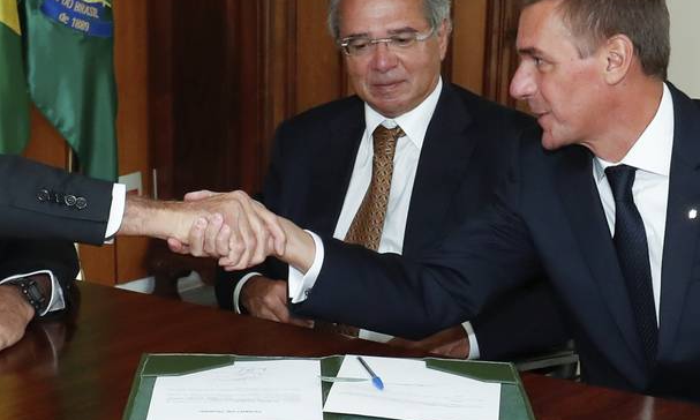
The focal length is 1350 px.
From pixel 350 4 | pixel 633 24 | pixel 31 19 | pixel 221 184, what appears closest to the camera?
pixel 633 24

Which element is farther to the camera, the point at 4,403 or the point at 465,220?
the point at 465,220

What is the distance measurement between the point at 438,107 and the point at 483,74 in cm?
253

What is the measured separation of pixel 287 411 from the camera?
6.23 feet

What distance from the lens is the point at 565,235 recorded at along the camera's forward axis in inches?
94.8

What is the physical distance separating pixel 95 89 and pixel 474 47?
1841 millimetres

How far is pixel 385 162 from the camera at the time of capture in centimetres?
318

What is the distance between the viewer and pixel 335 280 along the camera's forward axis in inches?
96.6

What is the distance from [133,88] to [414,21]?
6.90 feet

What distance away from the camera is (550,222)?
7.98 feet

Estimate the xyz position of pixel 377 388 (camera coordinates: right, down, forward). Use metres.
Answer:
(0.04, 0.26, 1.99)

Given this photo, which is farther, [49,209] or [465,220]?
[465,220]

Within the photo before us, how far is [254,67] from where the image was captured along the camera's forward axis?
4.71 meters

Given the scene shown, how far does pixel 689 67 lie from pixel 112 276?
12.4ft

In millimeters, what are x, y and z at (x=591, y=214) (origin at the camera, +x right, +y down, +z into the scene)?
(416, 6, 2374)

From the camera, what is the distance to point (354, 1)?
3248 mm

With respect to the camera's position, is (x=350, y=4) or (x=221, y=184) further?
(x=221, y=184)

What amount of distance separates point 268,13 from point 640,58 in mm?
2511

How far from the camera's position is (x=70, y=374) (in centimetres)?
208

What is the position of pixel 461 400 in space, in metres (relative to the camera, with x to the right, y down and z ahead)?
(0.16, 0.27, 1.97)

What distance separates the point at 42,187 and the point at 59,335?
0.27m

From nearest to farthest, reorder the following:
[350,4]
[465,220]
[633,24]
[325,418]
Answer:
[325,418] → [633,24] → [465,220] → [350,4]

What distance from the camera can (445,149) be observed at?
10.3 ft
